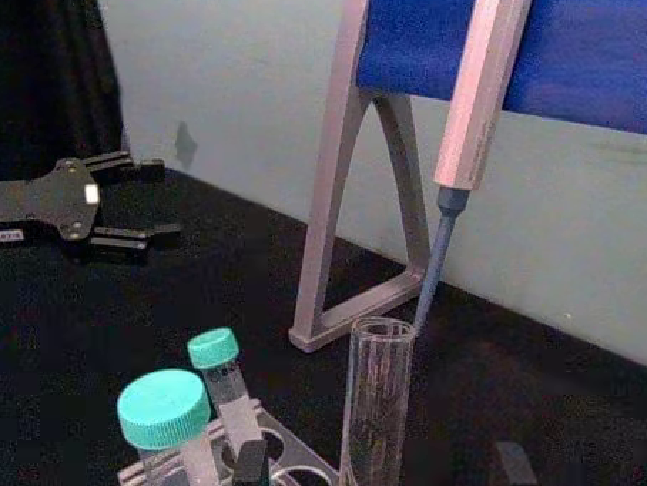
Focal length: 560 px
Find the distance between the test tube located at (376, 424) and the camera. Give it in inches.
6.0

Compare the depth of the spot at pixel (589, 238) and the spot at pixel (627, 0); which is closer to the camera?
spot at pixel (627, 0)

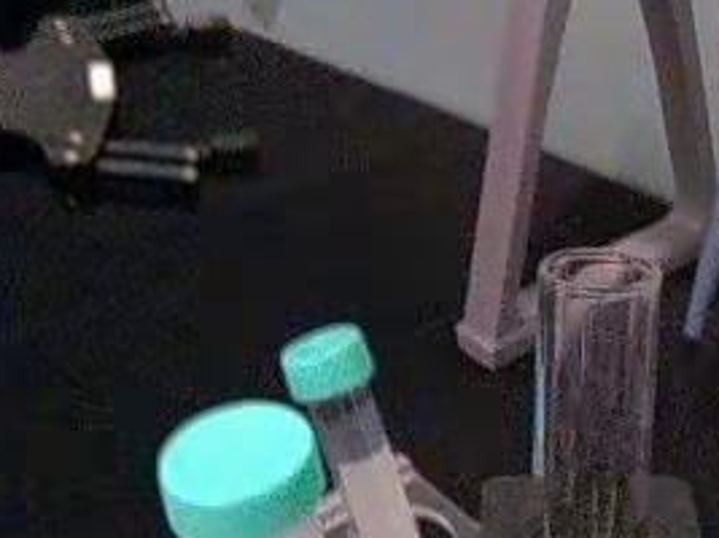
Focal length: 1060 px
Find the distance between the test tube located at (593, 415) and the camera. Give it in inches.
5.5

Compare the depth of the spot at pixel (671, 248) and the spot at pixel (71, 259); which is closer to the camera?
spot at pixel (671, 248)

